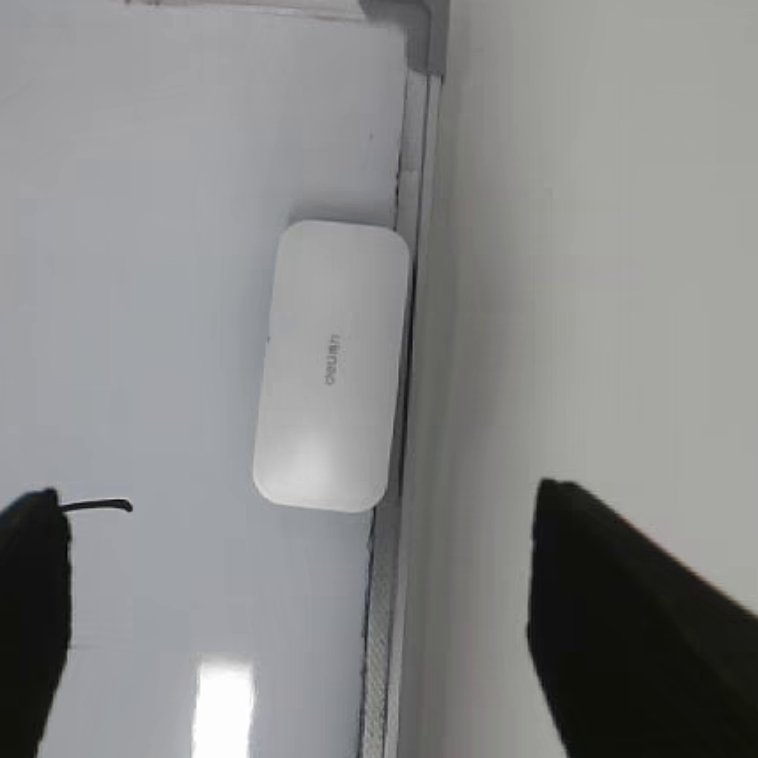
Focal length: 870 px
Only counting the approach direction, the eraser at 333,367 is forward of the fingertip plane by 273 millimeters.
Centering the tool tip on the eraser at 333,367 calls for a sideways translation of 22 millimeters right.
